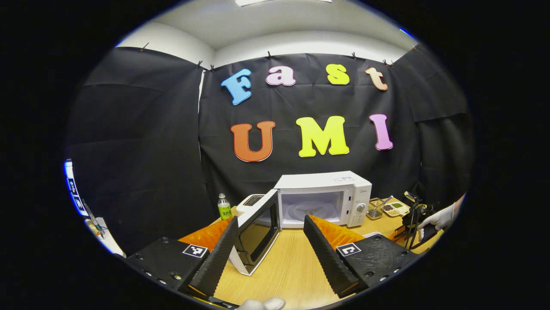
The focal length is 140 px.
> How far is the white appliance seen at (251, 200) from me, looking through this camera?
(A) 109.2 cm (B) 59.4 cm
(B)
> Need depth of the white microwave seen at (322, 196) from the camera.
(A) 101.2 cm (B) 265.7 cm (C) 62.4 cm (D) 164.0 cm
(C)
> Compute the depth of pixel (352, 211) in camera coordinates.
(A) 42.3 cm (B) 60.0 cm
(A)
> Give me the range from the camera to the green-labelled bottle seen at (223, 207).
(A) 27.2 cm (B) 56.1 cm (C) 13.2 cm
(B)
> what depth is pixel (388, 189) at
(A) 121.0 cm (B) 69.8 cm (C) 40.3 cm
(B)
